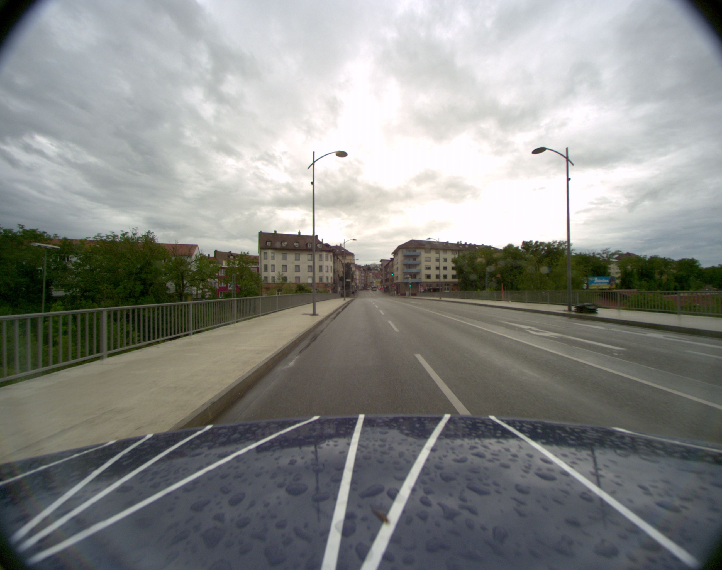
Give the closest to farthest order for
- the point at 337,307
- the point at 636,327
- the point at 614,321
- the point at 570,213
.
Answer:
the point at 636,327 → the point at 614,321 → the point at 570,213 → the point at 337,307

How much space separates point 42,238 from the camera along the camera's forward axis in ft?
120

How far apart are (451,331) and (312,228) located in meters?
8.49

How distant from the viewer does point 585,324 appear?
33.6ft

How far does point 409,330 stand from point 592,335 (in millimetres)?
5736

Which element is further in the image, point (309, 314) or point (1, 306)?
point (1, 306)

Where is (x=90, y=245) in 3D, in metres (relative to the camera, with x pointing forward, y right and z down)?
(45.73, -49.01, -7.64)

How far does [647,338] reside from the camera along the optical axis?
24.7 feet

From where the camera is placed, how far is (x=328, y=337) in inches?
344

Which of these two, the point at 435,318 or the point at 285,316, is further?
the point at 285,316

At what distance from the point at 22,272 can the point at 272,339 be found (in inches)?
1980

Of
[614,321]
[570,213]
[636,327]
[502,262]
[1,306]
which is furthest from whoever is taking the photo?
[502,262]

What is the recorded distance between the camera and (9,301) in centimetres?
3217

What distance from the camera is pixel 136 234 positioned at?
38583mm

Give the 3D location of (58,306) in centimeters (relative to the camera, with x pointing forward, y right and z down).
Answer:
(3162, -3789, 227)

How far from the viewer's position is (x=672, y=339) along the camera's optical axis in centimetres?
728

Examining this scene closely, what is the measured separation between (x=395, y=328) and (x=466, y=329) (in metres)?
2.57

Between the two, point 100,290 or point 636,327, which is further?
point 100,290

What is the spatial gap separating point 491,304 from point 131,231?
51305mm

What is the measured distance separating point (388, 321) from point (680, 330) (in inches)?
382

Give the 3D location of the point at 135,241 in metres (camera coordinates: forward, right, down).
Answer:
(40.18, -36.01, -7.28)

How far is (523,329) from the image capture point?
29.2 feet

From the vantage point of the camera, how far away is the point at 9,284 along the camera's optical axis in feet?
108
